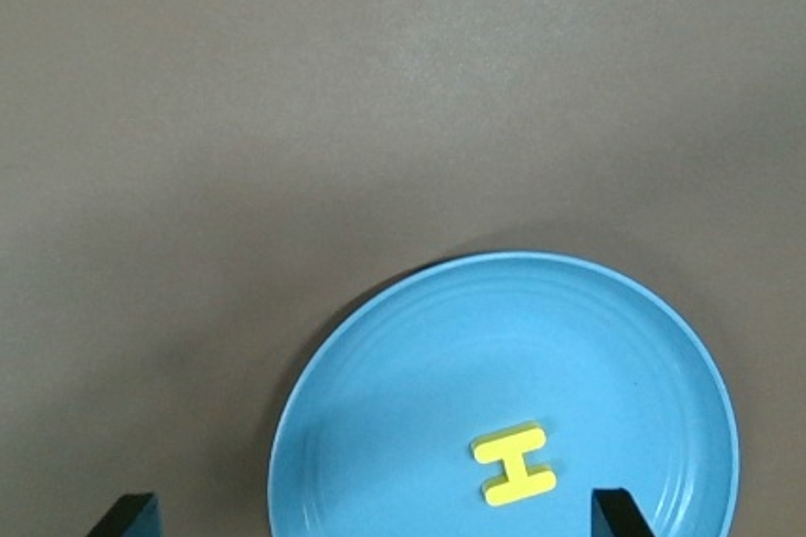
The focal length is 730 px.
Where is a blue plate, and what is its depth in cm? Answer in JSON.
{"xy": [486, 343], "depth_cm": 31.1}
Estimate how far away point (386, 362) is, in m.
0.306
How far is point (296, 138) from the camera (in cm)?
29.9
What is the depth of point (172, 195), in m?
0.296
